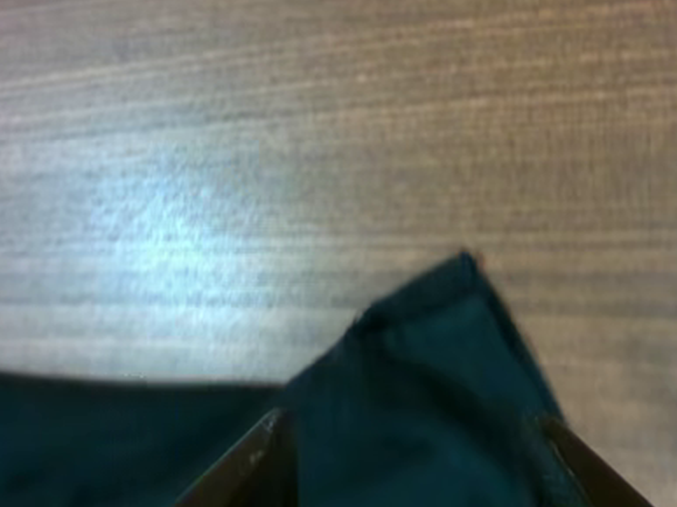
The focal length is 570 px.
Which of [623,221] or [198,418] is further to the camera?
[198,418]

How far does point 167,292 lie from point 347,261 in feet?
0.231

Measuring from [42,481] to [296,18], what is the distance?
0.197 metres

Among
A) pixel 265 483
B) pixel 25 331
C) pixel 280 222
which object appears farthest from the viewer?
pixel 25 331

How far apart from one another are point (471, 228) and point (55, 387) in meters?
0.171

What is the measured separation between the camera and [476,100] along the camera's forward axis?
0.176 m

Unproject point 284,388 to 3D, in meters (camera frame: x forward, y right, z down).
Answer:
(0.201, -0.018, 0.046)

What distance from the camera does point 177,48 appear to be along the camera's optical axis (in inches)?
8.49

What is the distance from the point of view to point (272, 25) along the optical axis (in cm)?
20.2

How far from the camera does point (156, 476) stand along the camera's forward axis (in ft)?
0.717

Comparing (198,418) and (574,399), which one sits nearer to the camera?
(574,399)

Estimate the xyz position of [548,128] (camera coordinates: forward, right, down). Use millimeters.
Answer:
(168, 65, -39)

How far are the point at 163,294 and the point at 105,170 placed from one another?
53 millimetres

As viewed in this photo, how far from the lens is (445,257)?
18.1 cm

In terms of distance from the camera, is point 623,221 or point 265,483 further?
point 623,221

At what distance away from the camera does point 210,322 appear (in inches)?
8.35

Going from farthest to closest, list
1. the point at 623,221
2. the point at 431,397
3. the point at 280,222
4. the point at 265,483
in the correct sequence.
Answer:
the point at 280,222 > the point at 431,397 > the point at 623,221 > the point at 265,483

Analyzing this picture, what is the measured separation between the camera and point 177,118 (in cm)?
21.6

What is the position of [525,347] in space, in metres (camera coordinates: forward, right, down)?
(0.172, 0.059, 0.029)

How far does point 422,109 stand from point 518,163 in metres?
0.036

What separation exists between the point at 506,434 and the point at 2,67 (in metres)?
0.239

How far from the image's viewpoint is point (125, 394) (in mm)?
225

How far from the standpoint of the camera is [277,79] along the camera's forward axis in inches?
7.93
